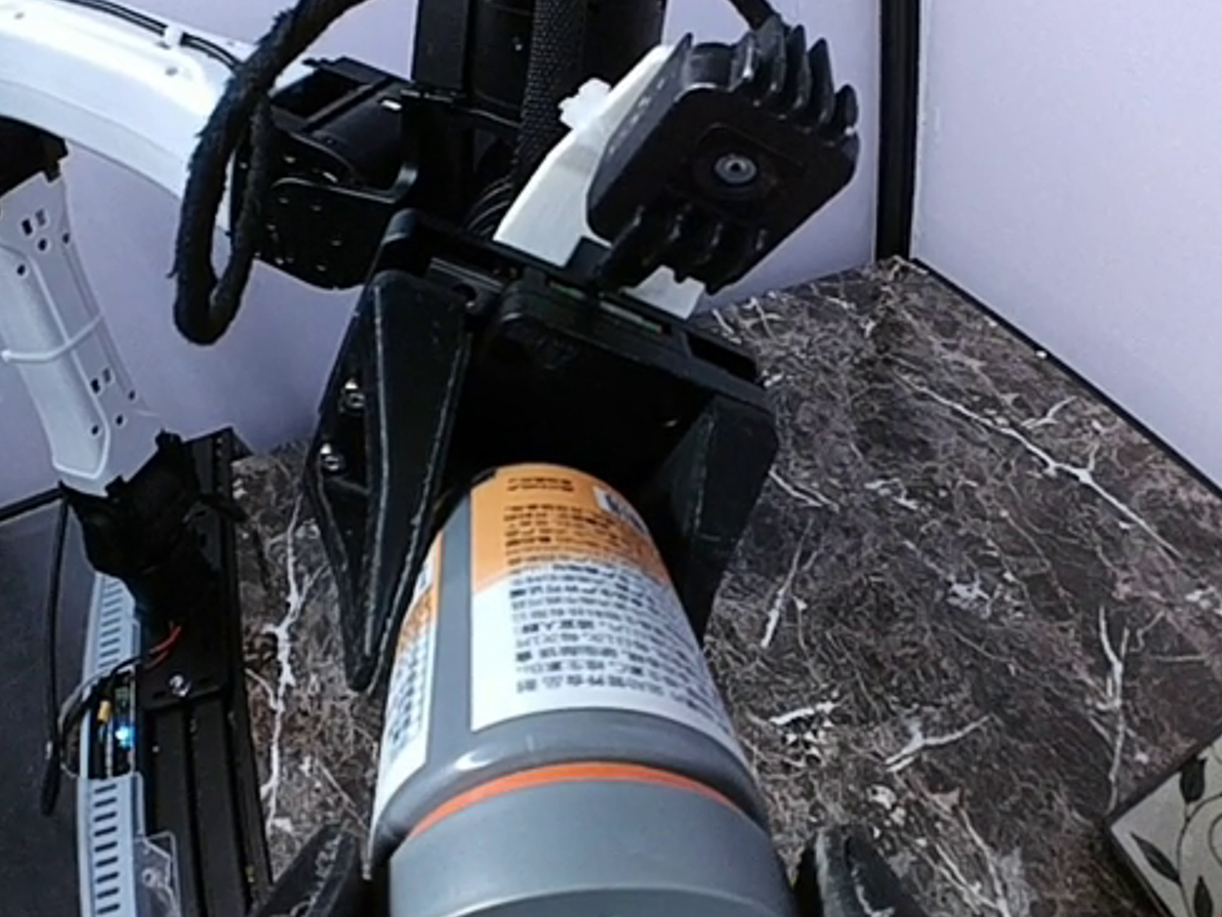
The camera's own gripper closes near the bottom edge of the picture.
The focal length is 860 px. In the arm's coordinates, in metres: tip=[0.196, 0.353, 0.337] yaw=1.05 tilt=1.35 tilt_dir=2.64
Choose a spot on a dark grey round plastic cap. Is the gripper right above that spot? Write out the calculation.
Dark grey round plastic cap: pixel (624, 910)
Spot straight below the gripper: (590, 873)
Error right in the picture ≈ 0.006 m
Error up in the picture ≈ -0.012 m
Picture right, in the arm's axes = (cos(yaw), sin(yaw)) = (cos(1.05), sin(1.05)) = (0.498, 0.867)
Picture up, in the arm's axes = (-sin(yaw), cos(yaw)) = (-0.867, 0.498)
Move = error right × picture right + error up × picture up = 0.006 × (0.498, 0.867) + (-0.012) × (-0.867, 0.498) = (0.013, -0.001) m
New position = tip + move = (0.196, 0.353) + (0.013, -0.001) = (0.209, 0.352) m
Distance to move = √(0.013² + (-0.001)²) = 0.013 m
Lined up (within 0.02 m)? 0.013 < 0.02, so yes
